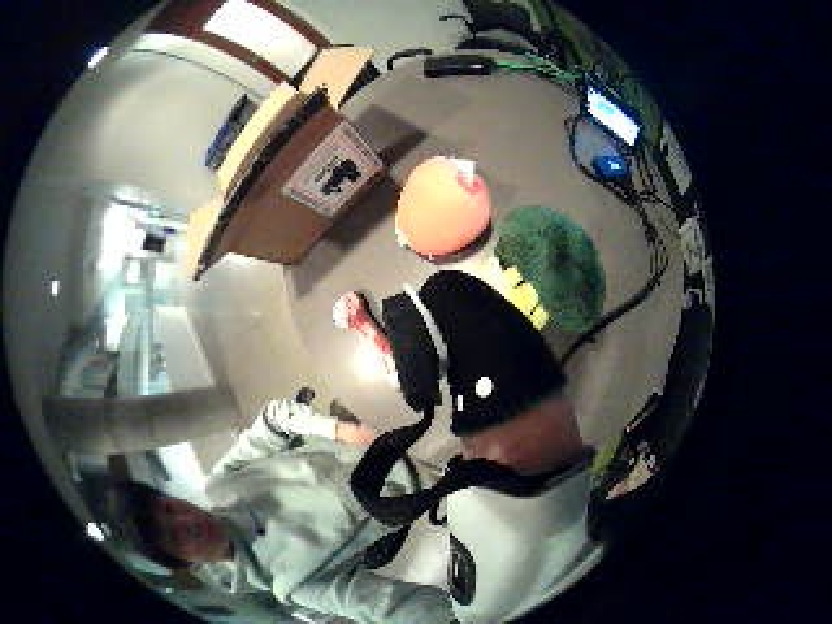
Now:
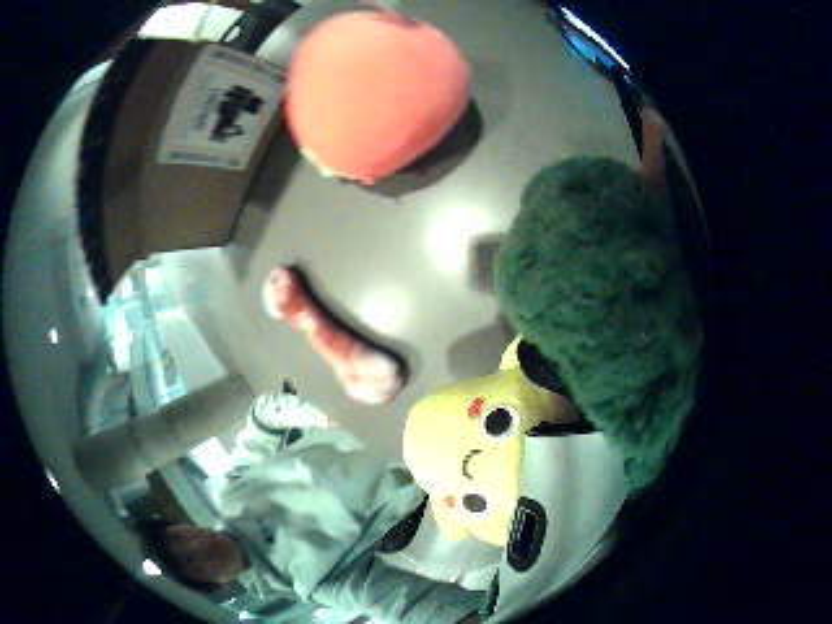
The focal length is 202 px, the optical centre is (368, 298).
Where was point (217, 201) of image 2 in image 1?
[303, 233]
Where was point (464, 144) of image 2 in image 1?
[482, 240]
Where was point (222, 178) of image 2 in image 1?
[315, 218]
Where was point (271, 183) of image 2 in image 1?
[349, 233]
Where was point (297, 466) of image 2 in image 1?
[301, 466]
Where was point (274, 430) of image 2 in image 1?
[281, 433]
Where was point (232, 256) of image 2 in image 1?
[294, 275]
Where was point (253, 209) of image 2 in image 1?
[327, 246]
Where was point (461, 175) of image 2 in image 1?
[477, 258]
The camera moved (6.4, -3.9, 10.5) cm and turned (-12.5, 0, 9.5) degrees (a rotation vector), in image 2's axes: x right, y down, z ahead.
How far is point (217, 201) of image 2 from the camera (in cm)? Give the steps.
Same point in image 1: (303, 233)
Lens distortion: too large to triangulate
Estimated depth ≈ 21.7 cm
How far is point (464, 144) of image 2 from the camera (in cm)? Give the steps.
Same point in image 1: (482, 240)
Lens distortion: too large to triangulate
Estimated depth ≈ 11.6 cm
